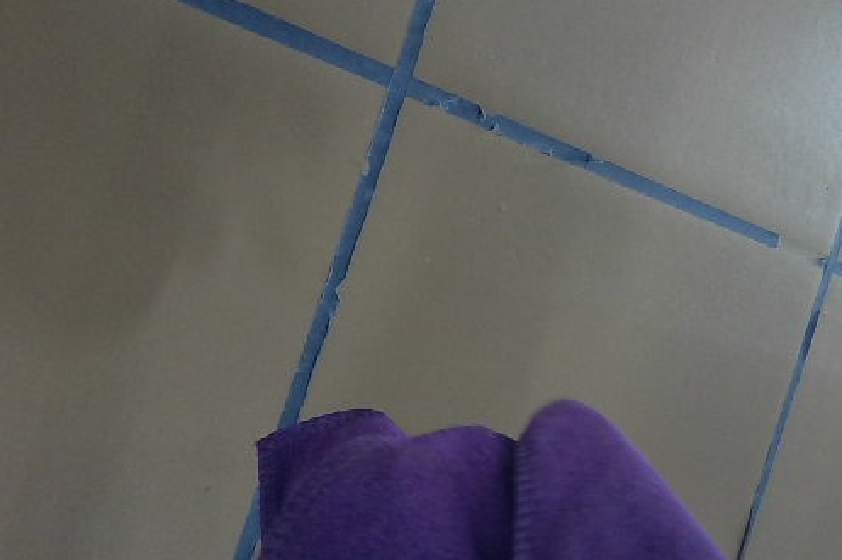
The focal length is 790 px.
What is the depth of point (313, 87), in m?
0.356
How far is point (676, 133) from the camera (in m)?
0.492
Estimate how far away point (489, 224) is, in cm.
42.4
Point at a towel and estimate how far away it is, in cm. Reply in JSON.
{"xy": [389, 523], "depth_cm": 18.5}
